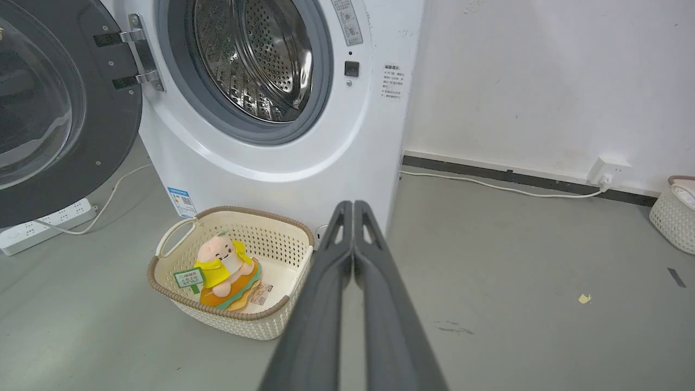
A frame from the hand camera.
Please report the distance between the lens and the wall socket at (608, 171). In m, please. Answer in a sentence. From where the picture was taken, the wall socket at (608, 171) is about 0.841 m away.
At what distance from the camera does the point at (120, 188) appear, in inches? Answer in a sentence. The estimated depth of the point at (120, 188) from the camera is 37.1 in.
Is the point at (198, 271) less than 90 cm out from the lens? Yes.
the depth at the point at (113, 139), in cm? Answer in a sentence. The point at (113, 139) is at a depth of 50.2 cm.
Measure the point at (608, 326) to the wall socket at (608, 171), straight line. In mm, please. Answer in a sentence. The distance separating the point at (608, 326) and the wall socket at (608, 171) is roughly 532 mm.
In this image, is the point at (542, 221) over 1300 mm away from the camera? No.
